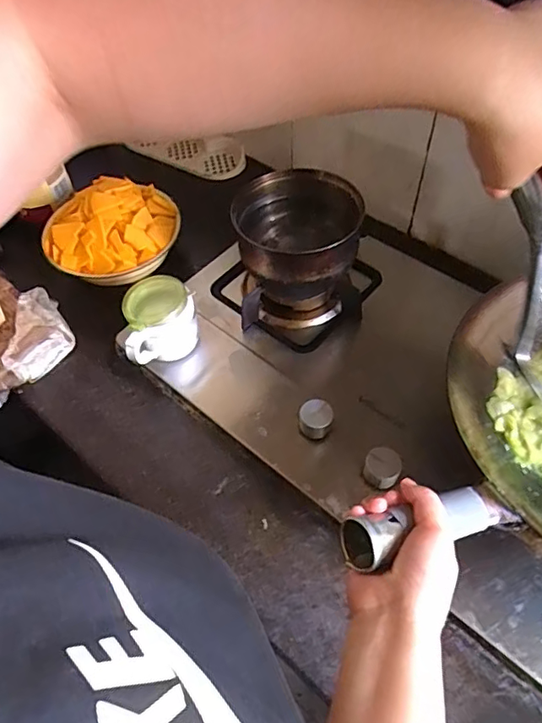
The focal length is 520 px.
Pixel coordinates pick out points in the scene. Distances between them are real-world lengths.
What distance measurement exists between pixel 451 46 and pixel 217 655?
27.1cm

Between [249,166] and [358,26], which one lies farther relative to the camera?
[249,166]

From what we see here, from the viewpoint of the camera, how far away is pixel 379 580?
1.082ft

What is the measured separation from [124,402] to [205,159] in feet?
1.79

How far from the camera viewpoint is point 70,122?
9.13 inches

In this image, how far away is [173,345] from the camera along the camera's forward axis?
2.277 feet

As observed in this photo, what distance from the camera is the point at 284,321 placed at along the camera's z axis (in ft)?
2.51

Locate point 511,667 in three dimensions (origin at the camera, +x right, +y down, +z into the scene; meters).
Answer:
(0.229, 0.291, 0.500)

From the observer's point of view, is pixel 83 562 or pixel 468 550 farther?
pixel 468 550

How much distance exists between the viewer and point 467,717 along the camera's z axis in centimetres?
48.2

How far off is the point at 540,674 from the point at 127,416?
525 millimetres

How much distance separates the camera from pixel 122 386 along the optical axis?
2.322ft

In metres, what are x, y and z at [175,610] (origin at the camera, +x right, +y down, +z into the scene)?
(-0.040, 0.104, 0.220)

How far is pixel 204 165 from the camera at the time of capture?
1.01 meters

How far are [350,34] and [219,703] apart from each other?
0.28 metres

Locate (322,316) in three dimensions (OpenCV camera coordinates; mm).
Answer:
(75, -65, 761)

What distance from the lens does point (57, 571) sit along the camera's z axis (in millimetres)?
186

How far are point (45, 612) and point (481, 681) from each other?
475mm

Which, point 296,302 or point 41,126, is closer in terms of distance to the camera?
point 41,126

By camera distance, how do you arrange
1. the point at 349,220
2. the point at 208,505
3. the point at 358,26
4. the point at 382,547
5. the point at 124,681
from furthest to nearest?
the point at 349,220, the point at 208,505, the point at 382,547, the point at 358,26, the point at 124,681

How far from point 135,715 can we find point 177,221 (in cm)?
72.0

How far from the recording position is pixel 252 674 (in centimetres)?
22.7

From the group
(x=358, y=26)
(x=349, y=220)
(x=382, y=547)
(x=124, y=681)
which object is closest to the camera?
(x=124, y=681)
